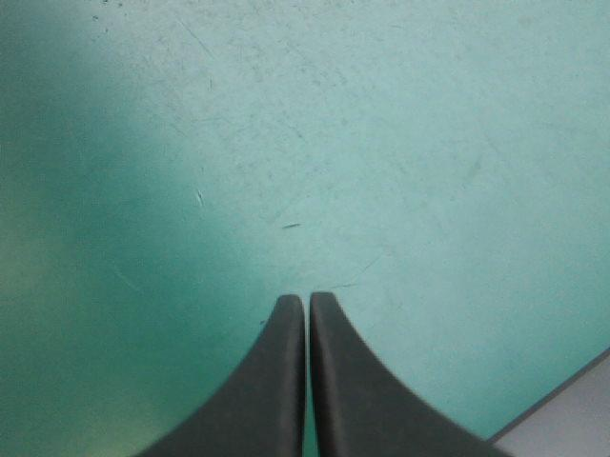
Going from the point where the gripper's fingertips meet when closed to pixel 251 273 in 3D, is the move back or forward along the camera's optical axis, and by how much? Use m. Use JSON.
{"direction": "forward", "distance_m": 0.129}

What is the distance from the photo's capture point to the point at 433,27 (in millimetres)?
298

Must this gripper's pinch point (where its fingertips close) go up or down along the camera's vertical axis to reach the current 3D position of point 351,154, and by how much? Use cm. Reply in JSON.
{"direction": "up", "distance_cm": 6.1}

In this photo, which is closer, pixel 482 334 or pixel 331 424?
pixel 331 424

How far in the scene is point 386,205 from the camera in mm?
259

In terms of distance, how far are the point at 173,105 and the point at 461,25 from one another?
0.607 ft

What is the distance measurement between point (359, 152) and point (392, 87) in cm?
4.8

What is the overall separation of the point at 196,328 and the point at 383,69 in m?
0.185

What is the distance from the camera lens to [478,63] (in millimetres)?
288

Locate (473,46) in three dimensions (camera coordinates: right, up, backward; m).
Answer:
(0.106, 0.098, -0.292)

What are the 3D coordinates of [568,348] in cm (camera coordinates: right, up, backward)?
(13.0, -7.0, -23.1)

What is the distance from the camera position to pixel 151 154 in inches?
10.80

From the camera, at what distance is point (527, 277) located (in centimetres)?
24.3

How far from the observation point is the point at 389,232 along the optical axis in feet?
0.832

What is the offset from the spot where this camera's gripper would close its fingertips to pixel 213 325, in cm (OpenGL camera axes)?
(-4.6, -3.0, -12.1)

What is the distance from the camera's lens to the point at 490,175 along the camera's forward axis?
0.863 feet

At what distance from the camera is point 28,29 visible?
0.300 metres

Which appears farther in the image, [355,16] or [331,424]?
[355,16]

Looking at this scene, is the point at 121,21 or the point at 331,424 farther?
the point at 121,21

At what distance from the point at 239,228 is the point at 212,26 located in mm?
136

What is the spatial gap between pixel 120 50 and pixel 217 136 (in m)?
0.088

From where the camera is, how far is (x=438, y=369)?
0.754 feet

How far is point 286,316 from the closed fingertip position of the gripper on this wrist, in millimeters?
20

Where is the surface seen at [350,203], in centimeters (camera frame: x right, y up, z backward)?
(2.7, 0.1, -26.0)
